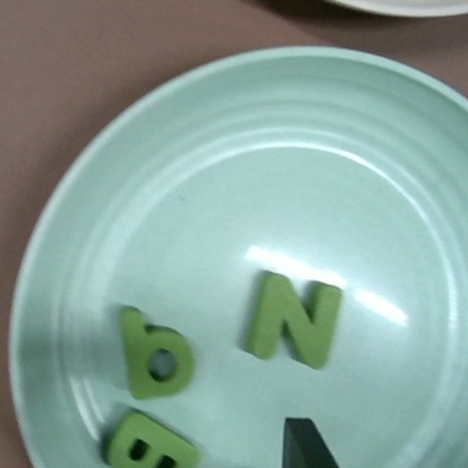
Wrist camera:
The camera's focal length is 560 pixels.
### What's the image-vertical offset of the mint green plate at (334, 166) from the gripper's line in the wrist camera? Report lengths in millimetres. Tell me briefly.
That's 83 mm up, gripper frame.

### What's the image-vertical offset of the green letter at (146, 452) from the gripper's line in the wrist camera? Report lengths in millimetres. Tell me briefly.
That's 18 mm down, gripper frame.

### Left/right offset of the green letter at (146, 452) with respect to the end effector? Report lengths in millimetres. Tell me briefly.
7 mm to the right, approximately.

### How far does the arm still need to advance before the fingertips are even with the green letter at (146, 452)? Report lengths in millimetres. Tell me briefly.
About 29 mm, forward only.

